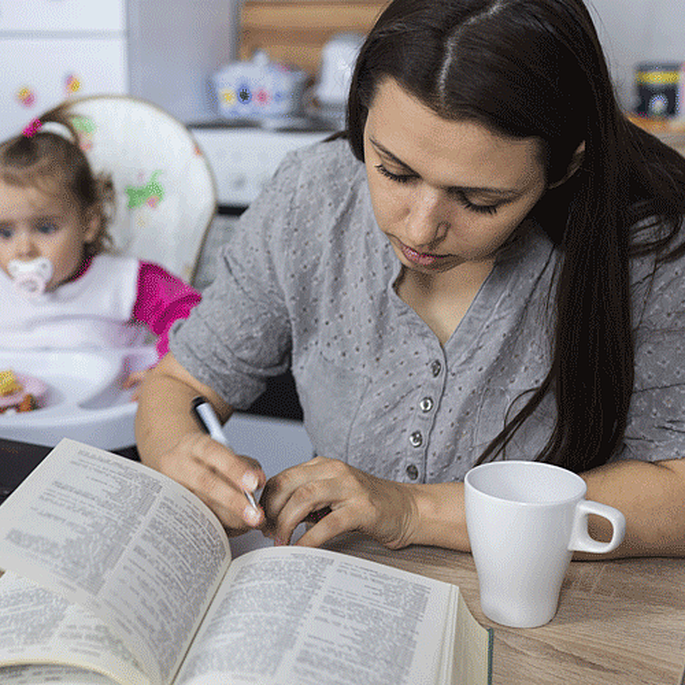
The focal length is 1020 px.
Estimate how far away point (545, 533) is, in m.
0.674
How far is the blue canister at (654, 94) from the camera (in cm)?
228.7
